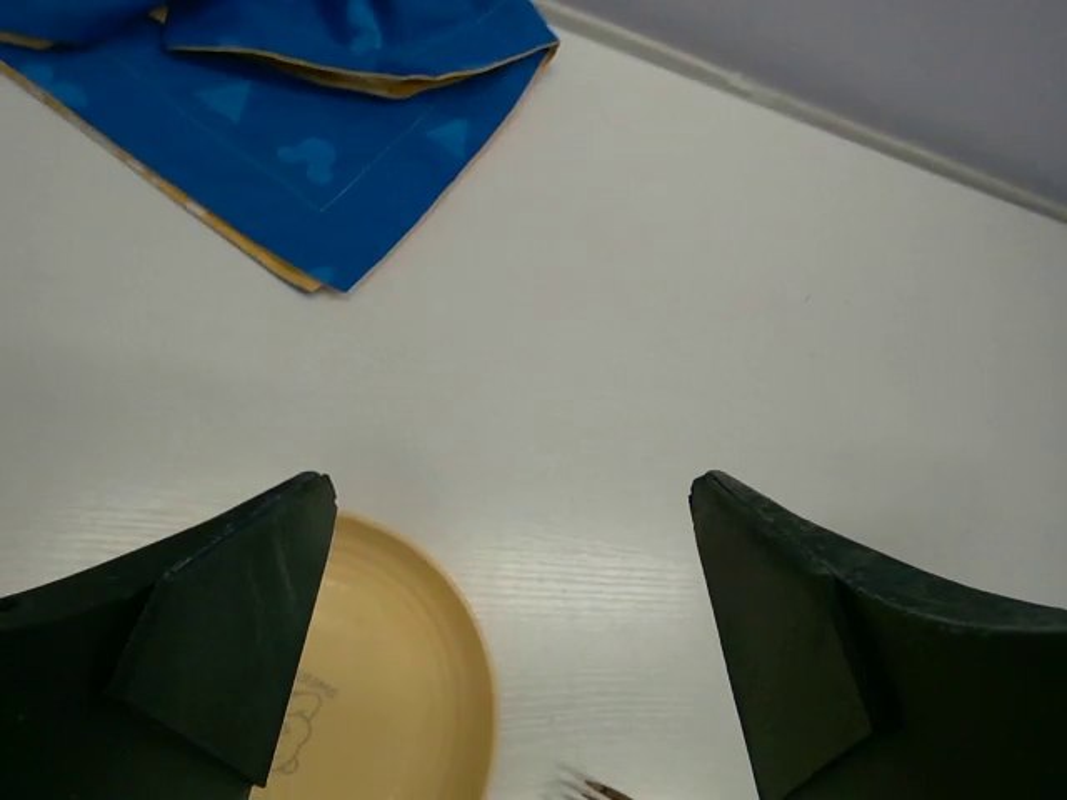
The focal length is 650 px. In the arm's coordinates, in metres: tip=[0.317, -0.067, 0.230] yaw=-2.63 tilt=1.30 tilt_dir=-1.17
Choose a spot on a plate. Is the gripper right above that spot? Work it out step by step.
Plate: at (399, 669)
Spot straight below the gripper: (379, 587)
Error right in the image ≈ 0.014 m
Error up in the image ≈ -0.039 m
Image right, in the arm's axes = (cos(yaw), sin(yaw)) = (cos(-2.63), sin(-2.63)) = (-0.872, -0.490)
Image up, in the arm's axes = (-sin(yaw), cos(yaw)) = (0.490, -0.872)
Move = error right · image right + error up · image up = 0.014 · (-0.872, -0.490) + (-0.039) · (0.490, -0.872) = (-0.031, 0.027) m
Goal = tip + move = (0.317, -0.067) + (-0.031, 0.027) = (0.286, -0.040) m
Length of the move = √((-0.031)² + 0.027²) = 0.041 m
Lined up (within 0.02 m)? 0.041 ≥ 0.02, so no
